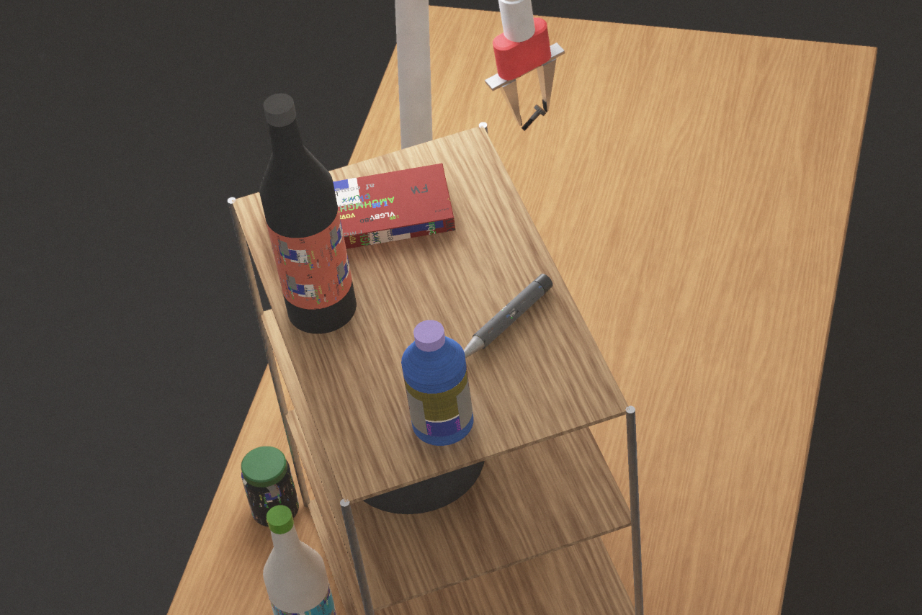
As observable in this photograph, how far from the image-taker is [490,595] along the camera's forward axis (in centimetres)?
239.6

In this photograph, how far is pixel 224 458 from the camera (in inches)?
151.19

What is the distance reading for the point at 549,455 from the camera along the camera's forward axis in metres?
2.28

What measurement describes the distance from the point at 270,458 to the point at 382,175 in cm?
55.0

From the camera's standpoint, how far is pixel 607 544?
2.67 m

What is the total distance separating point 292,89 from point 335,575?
6.721 feet

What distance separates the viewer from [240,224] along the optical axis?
7.549 feet

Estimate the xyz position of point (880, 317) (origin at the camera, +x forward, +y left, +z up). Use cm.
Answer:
(392.6, -81.8, -1.9)

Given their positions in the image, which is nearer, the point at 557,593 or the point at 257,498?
the point at 557,593

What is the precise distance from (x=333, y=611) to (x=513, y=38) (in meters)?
0.82

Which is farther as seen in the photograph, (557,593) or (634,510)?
(557,593)

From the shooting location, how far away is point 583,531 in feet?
7.24

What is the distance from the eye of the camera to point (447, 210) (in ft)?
7.38

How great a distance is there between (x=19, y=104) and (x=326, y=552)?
219.7cm

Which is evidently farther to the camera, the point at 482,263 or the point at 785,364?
the point at 785,364

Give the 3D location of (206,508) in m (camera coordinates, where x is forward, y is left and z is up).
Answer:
(3.765, 0.476, -0.375)

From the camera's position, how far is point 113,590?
12.008 ft

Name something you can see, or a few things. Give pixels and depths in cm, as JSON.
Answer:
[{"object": "jar", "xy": [268, 482], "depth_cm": 266.5}]
